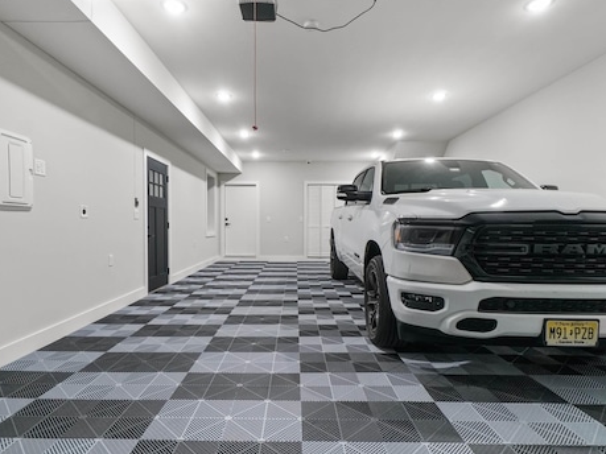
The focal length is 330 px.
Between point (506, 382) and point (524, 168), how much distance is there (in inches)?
148

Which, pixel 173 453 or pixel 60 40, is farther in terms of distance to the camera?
pixel 60 40

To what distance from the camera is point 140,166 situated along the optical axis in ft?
14.7

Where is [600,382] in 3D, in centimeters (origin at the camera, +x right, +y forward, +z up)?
(172, 192, -91)

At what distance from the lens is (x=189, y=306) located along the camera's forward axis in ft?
12.3

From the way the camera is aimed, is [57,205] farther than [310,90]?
No

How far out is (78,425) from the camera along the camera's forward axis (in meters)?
1.44

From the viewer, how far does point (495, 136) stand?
5418 mm

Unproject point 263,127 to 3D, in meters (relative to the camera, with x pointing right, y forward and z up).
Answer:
(-0.75, 6.17, 1.82)

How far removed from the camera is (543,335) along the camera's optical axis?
63.2 inches

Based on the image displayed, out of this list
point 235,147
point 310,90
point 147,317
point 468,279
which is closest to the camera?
point 468,279

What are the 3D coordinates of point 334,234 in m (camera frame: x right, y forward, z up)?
(0.47, 5.13, -0.12)

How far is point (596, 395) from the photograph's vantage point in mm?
1768

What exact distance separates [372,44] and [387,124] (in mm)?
2792

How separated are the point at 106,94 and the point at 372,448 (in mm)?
4138

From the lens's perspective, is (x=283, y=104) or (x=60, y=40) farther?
(x=283, y=104)

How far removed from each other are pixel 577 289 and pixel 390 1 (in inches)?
95.8

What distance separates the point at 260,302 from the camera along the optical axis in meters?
3.94

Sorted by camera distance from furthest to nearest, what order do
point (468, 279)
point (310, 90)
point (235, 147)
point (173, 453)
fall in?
point (235, 147) → point (310, 90) → point (468, 279) → point (173, 453)

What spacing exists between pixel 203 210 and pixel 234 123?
8.04ft

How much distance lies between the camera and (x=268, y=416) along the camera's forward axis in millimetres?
1523

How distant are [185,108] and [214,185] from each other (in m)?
4.84

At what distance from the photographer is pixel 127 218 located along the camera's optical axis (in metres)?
4.11
